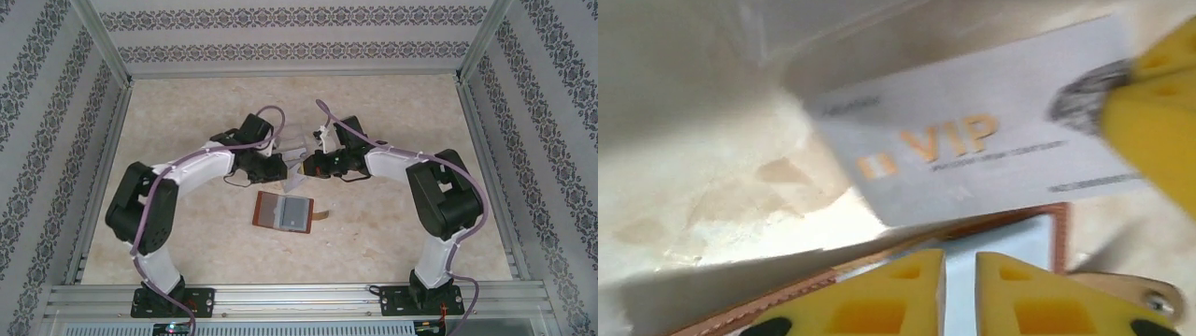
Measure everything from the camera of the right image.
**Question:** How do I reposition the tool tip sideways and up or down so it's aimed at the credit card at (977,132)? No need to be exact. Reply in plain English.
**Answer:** Approximately 0 cm to the right and 1 cm up.

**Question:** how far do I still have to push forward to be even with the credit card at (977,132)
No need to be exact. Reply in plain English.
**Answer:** Around 4 cm to go.

